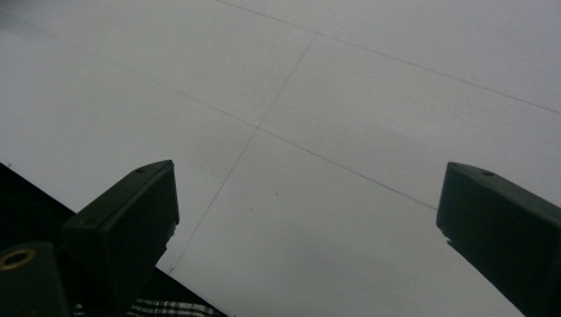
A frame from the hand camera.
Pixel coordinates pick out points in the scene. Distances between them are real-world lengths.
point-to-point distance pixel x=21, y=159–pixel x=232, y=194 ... 16.7 cm
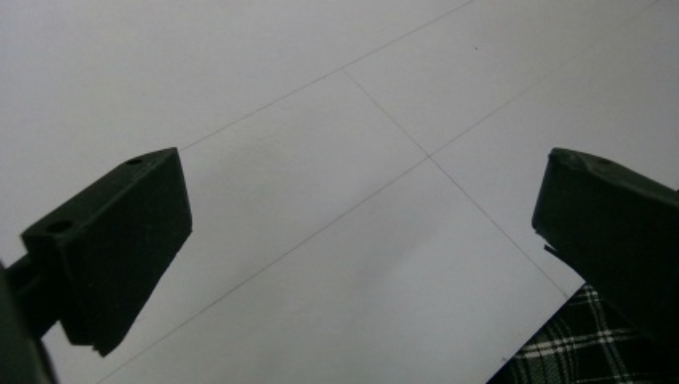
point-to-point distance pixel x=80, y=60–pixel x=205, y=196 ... 14.9 cm
